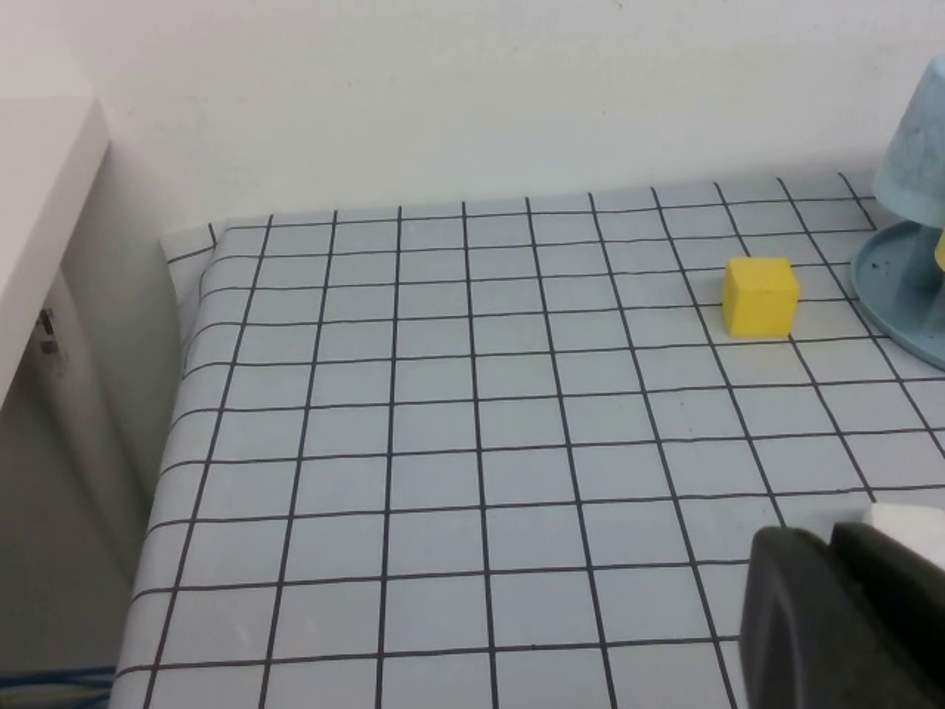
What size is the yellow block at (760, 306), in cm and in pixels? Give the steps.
True span ≈ 5.1 cm
Endpoints: (760, 257), (760, 336)
Span in the image = 336 - 257 = 79 px
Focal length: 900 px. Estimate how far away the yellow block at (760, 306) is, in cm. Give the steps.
Distance from the camera = focal length * true span / span in the image = 900 * 5.1 / 79 = 58.1 cm
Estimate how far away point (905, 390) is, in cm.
54.0
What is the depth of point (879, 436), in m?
0.511
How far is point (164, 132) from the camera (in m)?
0.687
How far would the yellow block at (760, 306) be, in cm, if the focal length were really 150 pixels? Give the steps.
Distance from the camera = focal length * true span / span in the image = 150 * 5.1 / 79 = 9.7 cm
